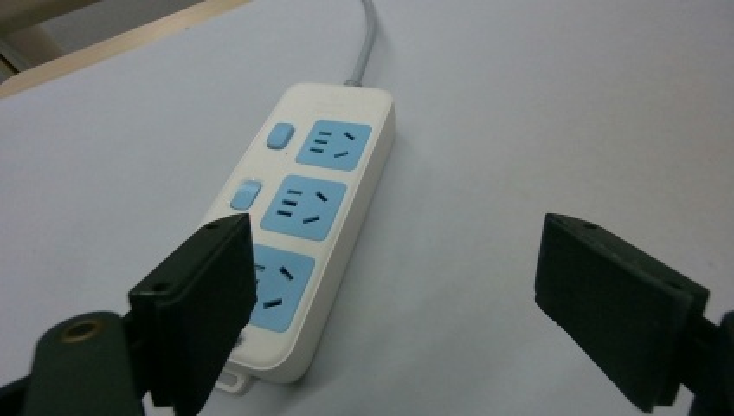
Prompt: i need the depth for the surface at 295,297
A rough figure will do.
Response: Depth: 6 inches.

Prompt: Give me the range from the camera to the power strip seen at 303,215. A rough figure will do.
Response: I'd estimate 7 inches.

Prompt: Checking: how far is the surface at 431,383 from my camera right now? A rough figure will do.
Response: Close to 6 inches.

Prompt: Taking depth into account, what's the distance between the power strip seen at 303,215 and the surface at 708,330? A rough figure will do.
Response: I get 6 inches.

Prompt: camera to the surface at 476,299 distance pls
A rough figure will do.
Response: About 7 inches from the camera.

Prompt: How far back from the lens is the surface at 326,66? A rough figure will do.
Response: The depth is 12 inches.

Prompt: Okay, the surface at 265,84 versus the surface at 708,330: which one's closer to the camera?
Response: That would be the surface at 708,330.

Prompt: What's the length of the vector from the surface at 431,383 to the surface at 295,297? A rough figure will do.
Response: Straight line: 3 inches.

